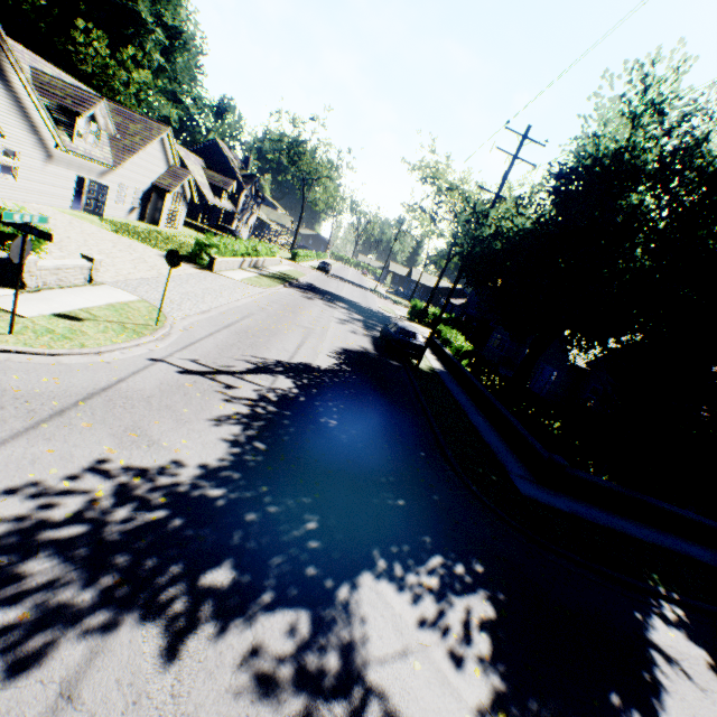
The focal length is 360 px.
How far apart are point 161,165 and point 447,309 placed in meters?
45.9

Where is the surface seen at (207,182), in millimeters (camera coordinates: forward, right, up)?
(43906, -18454, 21610)

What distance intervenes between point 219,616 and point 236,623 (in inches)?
8.4

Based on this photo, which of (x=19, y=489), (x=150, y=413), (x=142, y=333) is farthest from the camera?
(x=142, y=333)

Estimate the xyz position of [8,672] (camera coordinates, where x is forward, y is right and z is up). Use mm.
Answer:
(2971, -2901, -2604)

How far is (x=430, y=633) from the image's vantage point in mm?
4828

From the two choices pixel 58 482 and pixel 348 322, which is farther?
pixel 348 322

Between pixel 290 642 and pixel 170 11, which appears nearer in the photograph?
pixel 290 642

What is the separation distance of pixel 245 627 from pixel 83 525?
2320 millimetres

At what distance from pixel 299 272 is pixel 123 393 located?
117ft

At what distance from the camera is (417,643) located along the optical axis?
15.1ft

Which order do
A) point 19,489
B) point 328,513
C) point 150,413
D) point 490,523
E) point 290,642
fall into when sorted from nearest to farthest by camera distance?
point 290,642 < point 19,489 < point 328,513 < point 150,413 < point 490,523

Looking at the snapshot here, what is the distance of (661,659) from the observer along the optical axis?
6.12 m

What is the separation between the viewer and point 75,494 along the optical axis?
468cm

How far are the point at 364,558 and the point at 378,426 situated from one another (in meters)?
5.04

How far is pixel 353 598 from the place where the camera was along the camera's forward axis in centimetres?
486

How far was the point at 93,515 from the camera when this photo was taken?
451 cm

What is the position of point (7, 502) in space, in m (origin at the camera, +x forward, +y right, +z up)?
(4.25, -4.16, -1.71)

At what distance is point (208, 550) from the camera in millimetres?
4691

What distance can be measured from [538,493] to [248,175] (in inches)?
2169

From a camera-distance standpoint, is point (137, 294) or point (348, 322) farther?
point (348, 322)

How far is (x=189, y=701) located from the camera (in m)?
3.25

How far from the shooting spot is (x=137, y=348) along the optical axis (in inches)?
357
